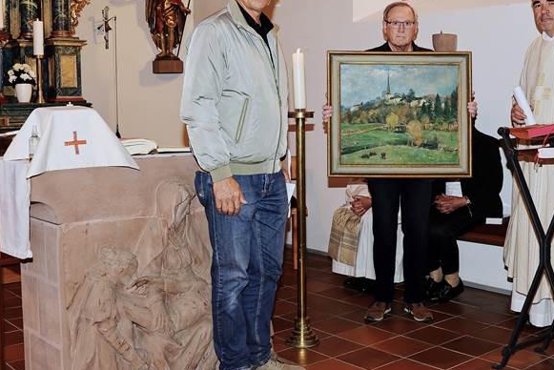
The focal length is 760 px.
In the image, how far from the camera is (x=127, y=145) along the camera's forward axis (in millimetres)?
3777

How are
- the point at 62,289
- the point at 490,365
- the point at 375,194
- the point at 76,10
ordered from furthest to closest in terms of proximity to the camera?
the point at 76,10 → the point at 375,194 → the point at 490,365 → the point at 62,289

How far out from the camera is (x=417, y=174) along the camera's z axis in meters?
4.41

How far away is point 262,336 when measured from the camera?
369cm

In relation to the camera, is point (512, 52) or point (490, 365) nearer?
point (490, 365)

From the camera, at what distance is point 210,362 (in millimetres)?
3728

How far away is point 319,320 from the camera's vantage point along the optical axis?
190 inches

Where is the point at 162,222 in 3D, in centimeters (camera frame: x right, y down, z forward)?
(-53, 17, 356)

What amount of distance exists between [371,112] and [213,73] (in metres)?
1.44

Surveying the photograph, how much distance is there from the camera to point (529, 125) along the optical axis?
3.71 meters

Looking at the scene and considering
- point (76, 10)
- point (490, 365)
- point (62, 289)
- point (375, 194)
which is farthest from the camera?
point (76, 10)

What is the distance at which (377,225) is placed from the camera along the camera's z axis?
184 inches

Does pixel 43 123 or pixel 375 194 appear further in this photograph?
pixel 375 194

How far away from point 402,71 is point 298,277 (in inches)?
53.4

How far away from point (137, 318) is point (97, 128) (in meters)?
0.87

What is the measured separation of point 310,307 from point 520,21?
2502mm

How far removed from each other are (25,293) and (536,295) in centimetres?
270

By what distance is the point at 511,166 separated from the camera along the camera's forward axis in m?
3.74

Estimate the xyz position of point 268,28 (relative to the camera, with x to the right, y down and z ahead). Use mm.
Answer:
(-40, -740, 3554)

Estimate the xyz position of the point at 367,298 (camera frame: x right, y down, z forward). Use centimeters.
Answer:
(64, 80, 534)

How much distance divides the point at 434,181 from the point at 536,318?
3.98 ft

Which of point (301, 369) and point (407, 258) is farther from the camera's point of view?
point (407, 258)

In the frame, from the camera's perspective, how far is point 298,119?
14.0 ft
